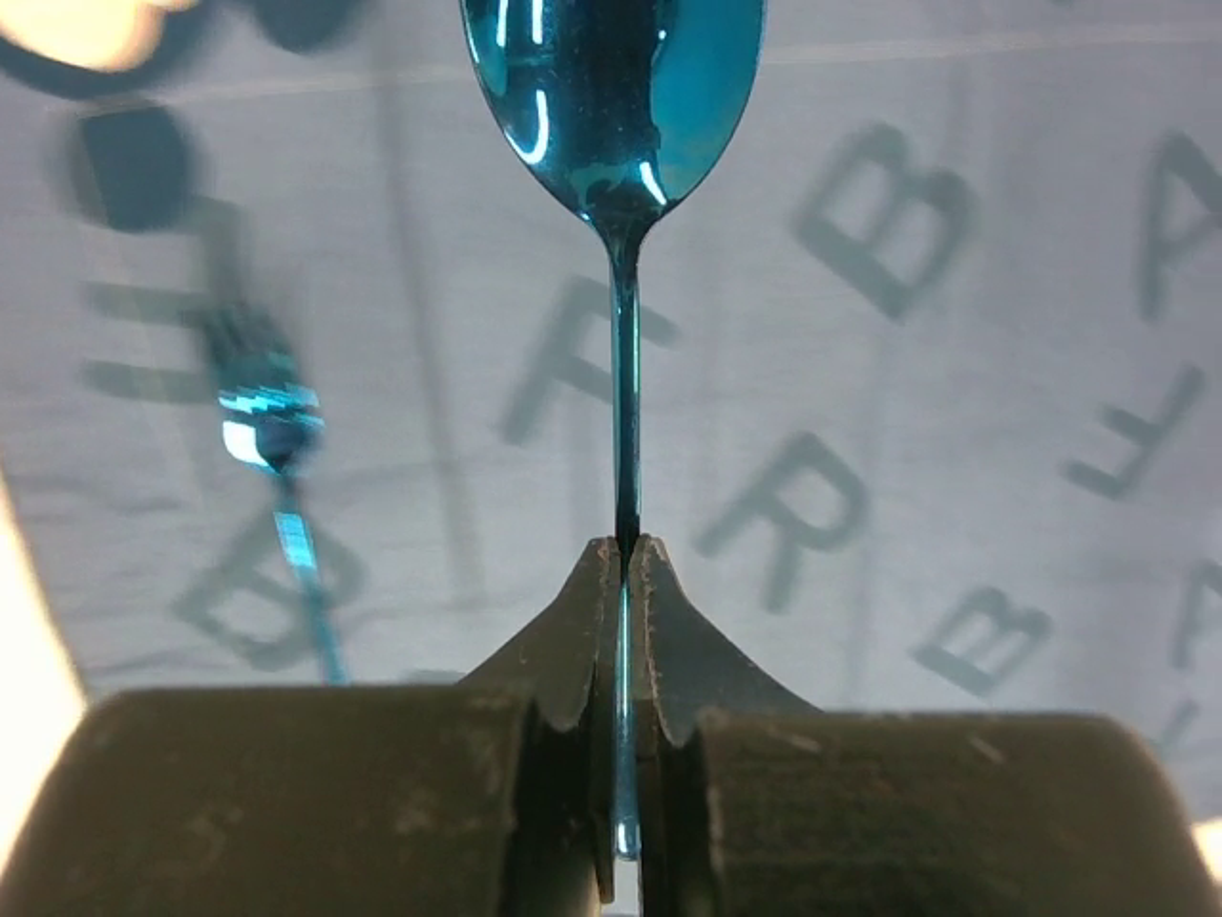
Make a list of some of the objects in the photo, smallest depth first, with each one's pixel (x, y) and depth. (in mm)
- dark round object: [184, 33]; 181 mm
- dark round object: [134, 170]; 190 mm
- gray cloth with letters: [932, 360]; 252 mm

